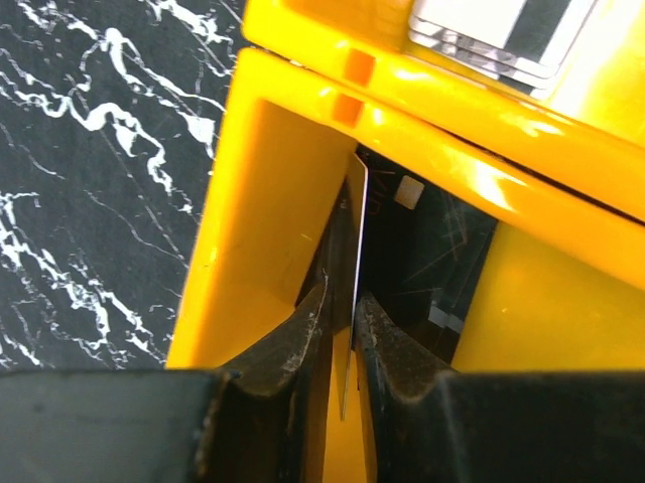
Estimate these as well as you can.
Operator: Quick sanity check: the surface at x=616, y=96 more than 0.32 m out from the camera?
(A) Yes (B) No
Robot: (B)
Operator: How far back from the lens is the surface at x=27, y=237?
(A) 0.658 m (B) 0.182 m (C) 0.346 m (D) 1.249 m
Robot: (C)
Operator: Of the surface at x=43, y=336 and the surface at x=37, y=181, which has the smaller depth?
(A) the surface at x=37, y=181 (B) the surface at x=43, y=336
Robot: (A)
